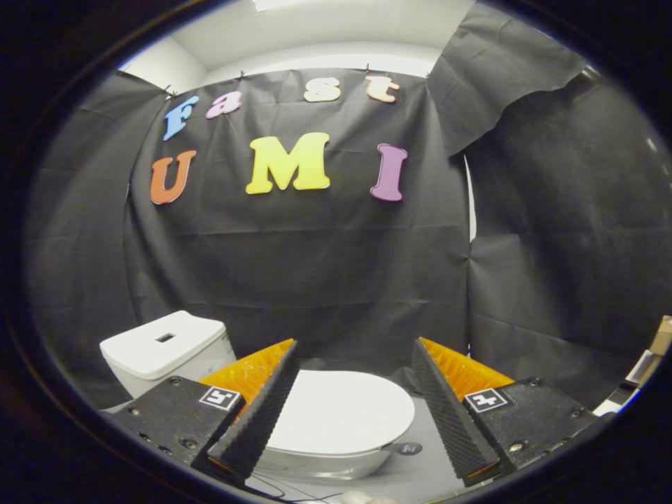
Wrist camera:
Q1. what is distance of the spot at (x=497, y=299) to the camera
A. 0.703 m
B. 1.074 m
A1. A. 0.703 m

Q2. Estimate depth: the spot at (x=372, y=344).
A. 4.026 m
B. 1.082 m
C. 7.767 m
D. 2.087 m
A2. B. 1.082 m

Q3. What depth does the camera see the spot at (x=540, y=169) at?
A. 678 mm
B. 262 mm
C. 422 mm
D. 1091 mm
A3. C. 422 mm

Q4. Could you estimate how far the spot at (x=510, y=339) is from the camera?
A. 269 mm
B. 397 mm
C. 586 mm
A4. C. 586 mm

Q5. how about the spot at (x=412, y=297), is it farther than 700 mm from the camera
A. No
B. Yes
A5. B. Yes

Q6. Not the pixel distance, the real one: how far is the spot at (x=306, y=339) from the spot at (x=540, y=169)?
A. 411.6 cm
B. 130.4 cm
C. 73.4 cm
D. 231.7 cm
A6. B. 130.4 cm

